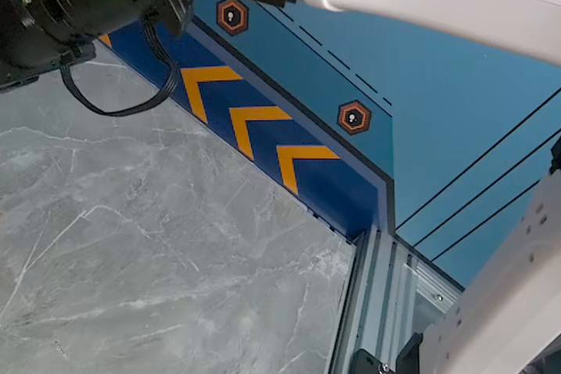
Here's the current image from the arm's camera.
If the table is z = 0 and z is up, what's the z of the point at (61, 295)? 0.0 centimetres
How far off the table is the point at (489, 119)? 21.3 centimetres
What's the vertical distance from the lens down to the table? 41.5 centimetres
